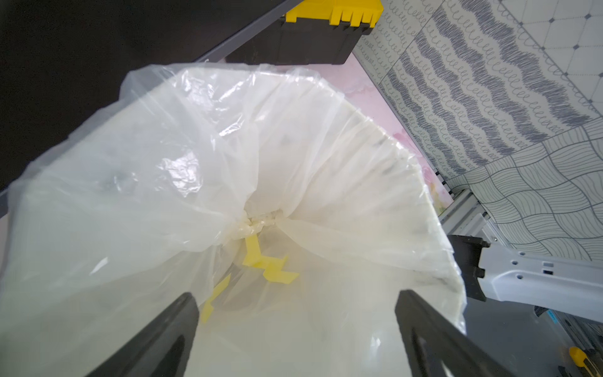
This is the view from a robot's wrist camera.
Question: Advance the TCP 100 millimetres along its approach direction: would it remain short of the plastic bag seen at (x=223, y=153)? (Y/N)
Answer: N

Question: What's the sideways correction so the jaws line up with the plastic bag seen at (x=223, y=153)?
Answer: I'd say 1.9 inches left.

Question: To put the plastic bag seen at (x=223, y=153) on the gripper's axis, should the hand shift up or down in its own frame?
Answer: The gripper should go up.

